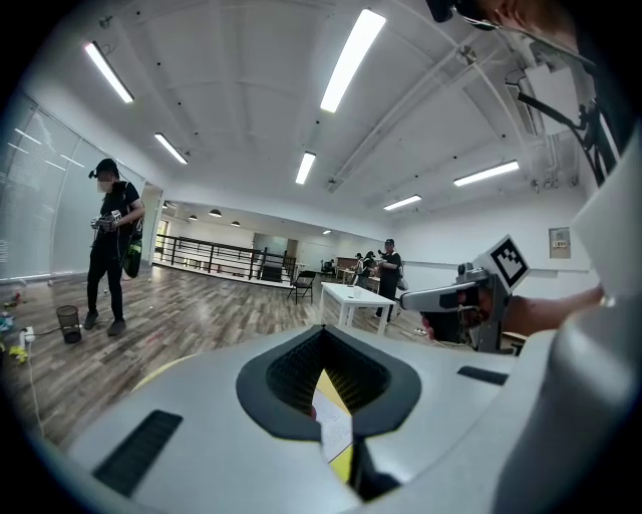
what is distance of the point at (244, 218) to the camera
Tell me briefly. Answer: Estimated at 4.95 metres.
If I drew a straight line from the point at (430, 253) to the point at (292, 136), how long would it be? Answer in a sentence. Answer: My estimate is 4.91 metres.
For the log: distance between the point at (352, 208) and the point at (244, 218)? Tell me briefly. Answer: Just about 3.84 metres.
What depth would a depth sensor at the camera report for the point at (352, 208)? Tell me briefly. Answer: Maybe 5.12 metres.
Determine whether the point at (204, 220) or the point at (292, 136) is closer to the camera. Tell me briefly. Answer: Should be the point at (292, 136).
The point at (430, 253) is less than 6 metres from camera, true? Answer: yes
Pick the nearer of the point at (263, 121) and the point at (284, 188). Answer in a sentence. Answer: It's the point at (263, 121).
